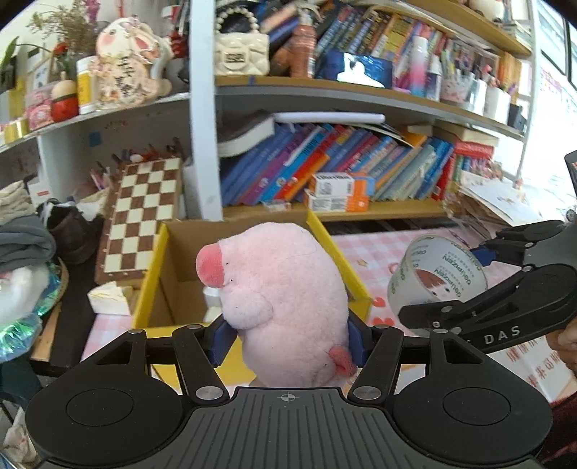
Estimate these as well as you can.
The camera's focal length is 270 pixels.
Depth-wise, pixel 71,310 or the white shelf post near 204,108: which comes first? Answer in a sentence.
Pixel 71,310 is closer to the camera.
Give me the range from the camera to the folded chessboard near 139,220. [millimeters] Answer in a sentence.
Its depth is about 429 mm.
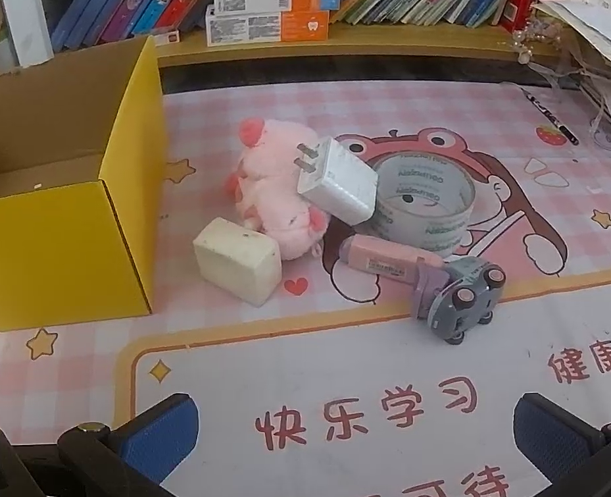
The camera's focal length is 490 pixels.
Give me the range from the camera to the purple toy car near 459,297. [millimeters] Answer in a sentence.
Its depth is about 284 mm.
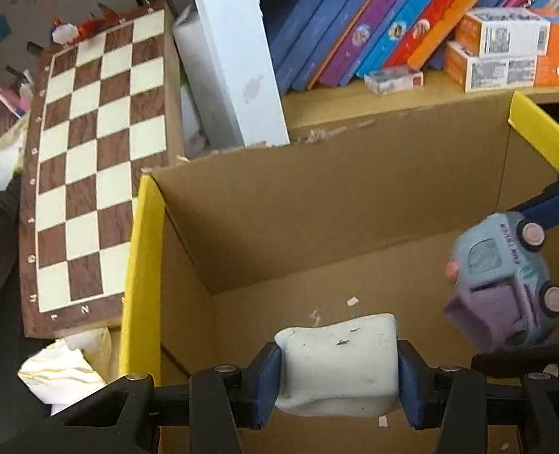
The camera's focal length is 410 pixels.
Give me the range from the camera to the truck near 502,289. [millimeters] Answer in a sentence.
Its depth is about 142 mm.
